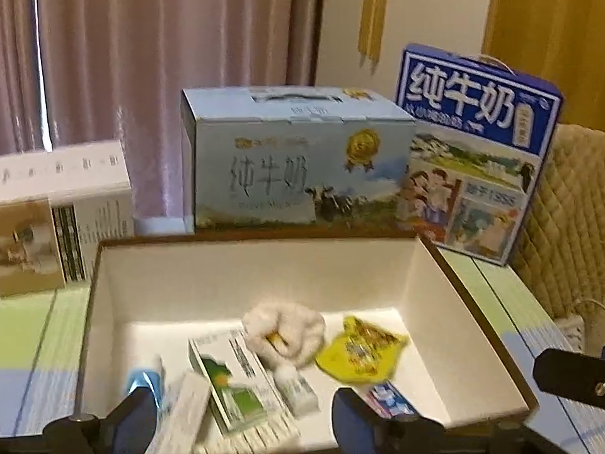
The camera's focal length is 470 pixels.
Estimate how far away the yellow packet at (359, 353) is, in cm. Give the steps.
Actual size ≈ 7.7 cm
Edge pixels: (329, 342), (395, 366)
Size in pixels = √((395 - 329)² + (366 - 342)²) = 70 px
Distance from the camera = focal length · actual size / size in pixels = 470 · 7.7 / 70 = 51.7 cm
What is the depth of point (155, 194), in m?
1.558
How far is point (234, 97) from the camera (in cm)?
53.6
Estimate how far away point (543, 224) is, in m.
0.733
